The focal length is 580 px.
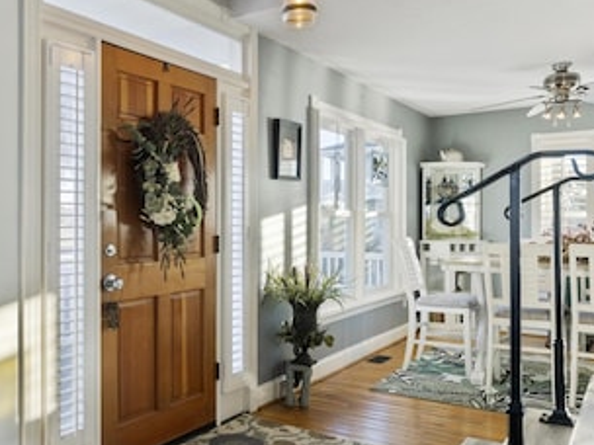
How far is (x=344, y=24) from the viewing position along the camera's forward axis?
383 cm

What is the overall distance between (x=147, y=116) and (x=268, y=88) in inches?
49.3

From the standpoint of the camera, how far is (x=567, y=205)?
6888 mm

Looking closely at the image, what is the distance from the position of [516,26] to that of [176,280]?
2783mm

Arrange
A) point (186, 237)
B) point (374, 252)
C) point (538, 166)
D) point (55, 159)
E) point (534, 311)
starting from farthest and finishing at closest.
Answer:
point (538, 166)
point (374, 252)
point (534, 311)
point (186, 237)
point (55, 159)

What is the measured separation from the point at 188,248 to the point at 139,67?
1020mm

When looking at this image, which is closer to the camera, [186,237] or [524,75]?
[186,237]

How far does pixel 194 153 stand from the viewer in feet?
10.2

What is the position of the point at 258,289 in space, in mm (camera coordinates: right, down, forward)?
(-272, 445, 3801)

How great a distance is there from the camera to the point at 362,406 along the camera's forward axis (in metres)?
3.91

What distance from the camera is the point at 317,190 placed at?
447 centimetres

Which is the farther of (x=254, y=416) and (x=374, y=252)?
(x=374, y=252)

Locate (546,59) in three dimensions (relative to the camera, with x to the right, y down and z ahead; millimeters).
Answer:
(1895, -1278, 4901)

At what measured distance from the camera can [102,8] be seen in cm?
268

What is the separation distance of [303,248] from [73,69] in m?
2.34

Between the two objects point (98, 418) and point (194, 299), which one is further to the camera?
point (194, 299)

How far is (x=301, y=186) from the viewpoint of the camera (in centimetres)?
435

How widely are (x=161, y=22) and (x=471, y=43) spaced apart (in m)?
2.39

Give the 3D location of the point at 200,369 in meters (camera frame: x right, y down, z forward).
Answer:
(-0.58, 0.86, 3.29)

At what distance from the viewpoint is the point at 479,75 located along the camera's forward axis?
17.6ft

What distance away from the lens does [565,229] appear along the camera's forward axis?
6761mm

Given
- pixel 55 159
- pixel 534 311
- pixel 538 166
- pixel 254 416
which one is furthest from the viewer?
pixel 538 166

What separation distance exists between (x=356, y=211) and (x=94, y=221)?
3080 millimetres
